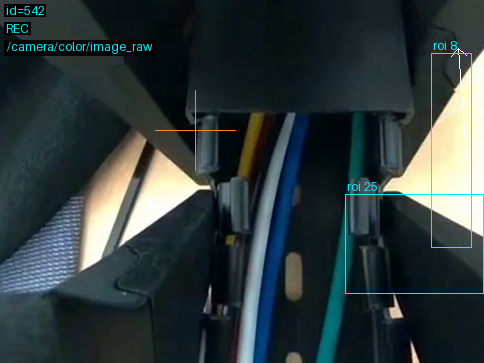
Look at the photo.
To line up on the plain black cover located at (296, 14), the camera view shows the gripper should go up.
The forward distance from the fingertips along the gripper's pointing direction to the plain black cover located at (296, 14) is 0.008 m.
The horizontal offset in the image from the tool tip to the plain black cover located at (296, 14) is 0.003 m to the left.
